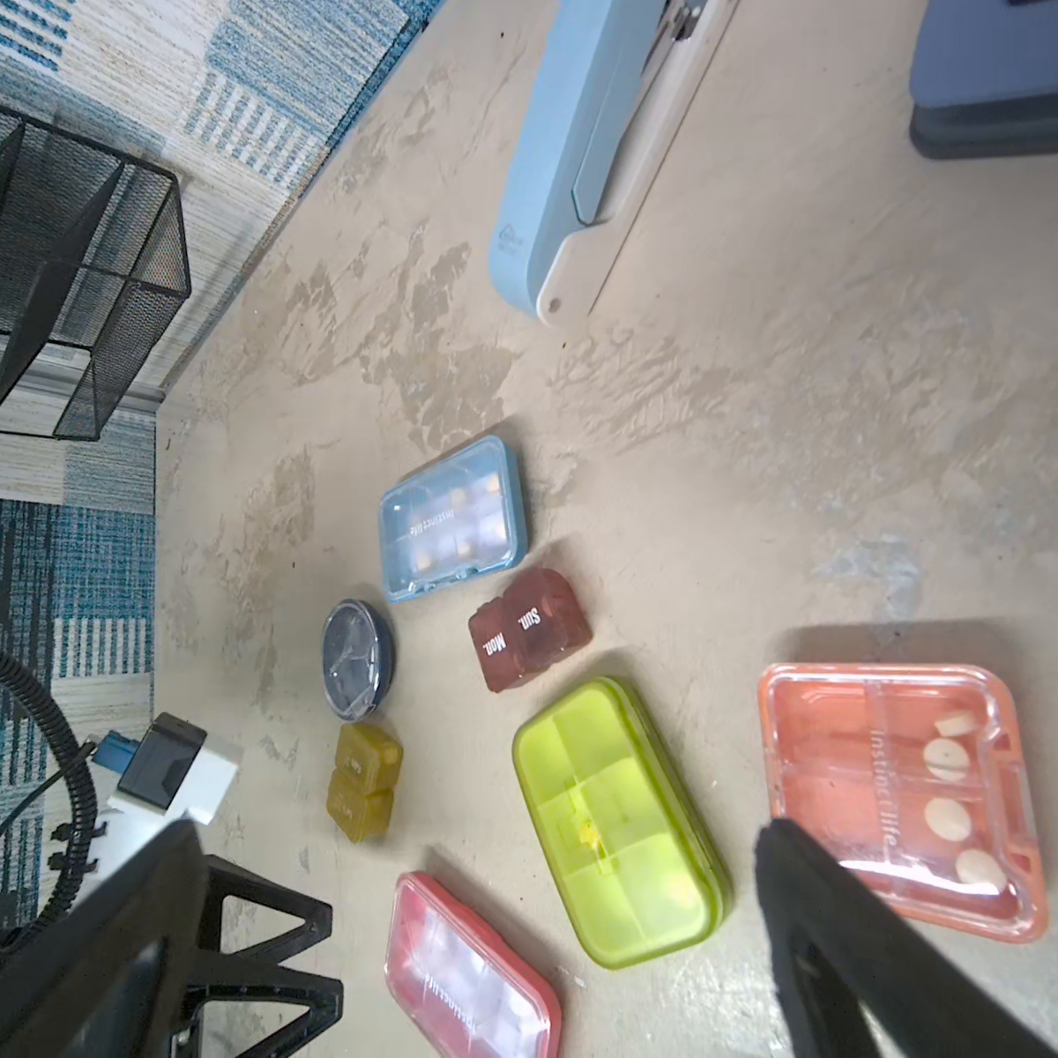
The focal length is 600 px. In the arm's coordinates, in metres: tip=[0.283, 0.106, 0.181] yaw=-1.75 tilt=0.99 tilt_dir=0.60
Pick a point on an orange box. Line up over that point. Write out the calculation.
Orange box: at (899, 798)
Going straight down, the gripper lands at: (822, 747)
Offset right in the picture ≈ 0.020 m
Offset up in the picture ≈ -0.012 m
Picture right, in the arm's axes = (cos(yaw), sin(yaw)) = (cos(-1.75), sin(-1.75)) = (-0.178, -0.984)
Picture up, in the arm's axes = (-sin(yaw), cos(yaw)) = (0.984, -0.178)
Move = offset right × picture right + offset up × picture up = 0.020 × (-0.178, -0.984) + (-0.012) × (0.984, -0.178) = (-0.015, -0.018) m
Target = tip + move = (0.283, 0.106) + (-0.015, -0.018) = (0.268, 0.088) m
Distance to move = √((-0.015)² + (-0.018)²) = 0.023 m
Lined up to begin with (within 0.02 m)? 0.023 ≥ 0.02, so no
